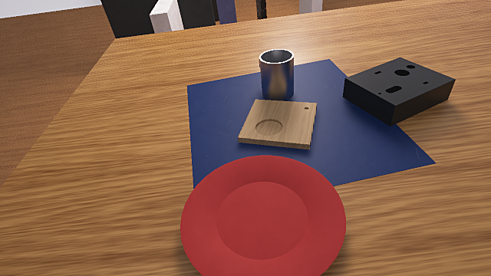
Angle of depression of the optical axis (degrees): 39
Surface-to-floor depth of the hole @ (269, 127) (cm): 0.5
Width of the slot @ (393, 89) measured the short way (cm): 1.5
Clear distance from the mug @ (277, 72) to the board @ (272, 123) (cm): 1.1
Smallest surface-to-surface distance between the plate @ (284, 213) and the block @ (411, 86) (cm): 18.3
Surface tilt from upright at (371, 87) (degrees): 89
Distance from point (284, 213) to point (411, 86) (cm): 34.1
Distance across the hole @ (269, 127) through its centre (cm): 5.0
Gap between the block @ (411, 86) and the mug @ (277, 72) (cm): 10.1
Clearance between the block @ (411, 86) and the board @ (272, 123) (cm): 6.6
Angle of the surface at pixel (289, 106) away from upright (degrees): 90
